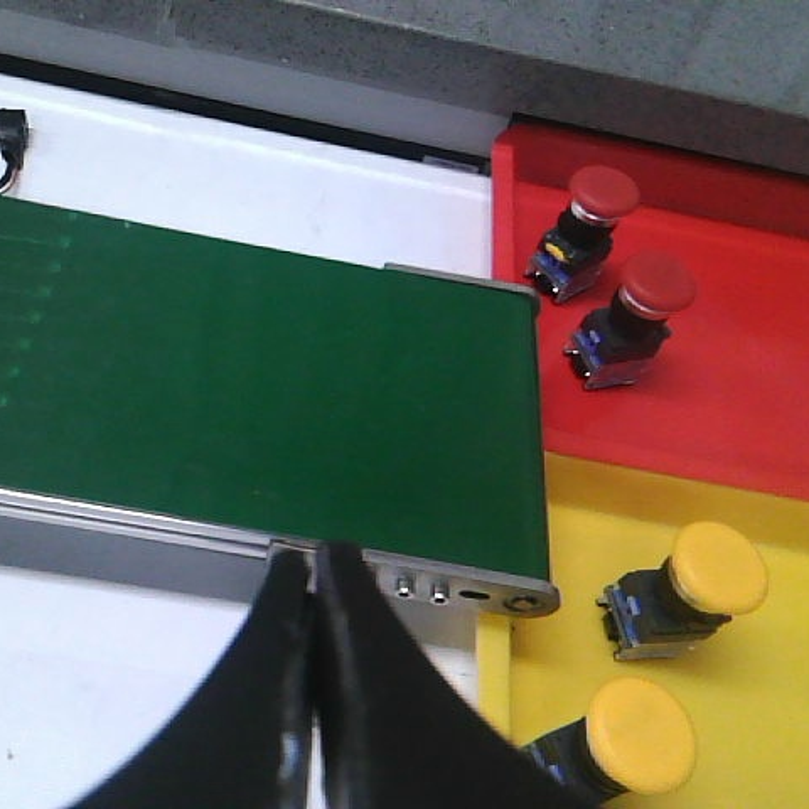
For the fingertips to be even with the red tray located at (755, 388), the arm must advance 351 mm.
Measured sideways from the fingers, the position of the red tray located at (755, 388) is 248 mm right.
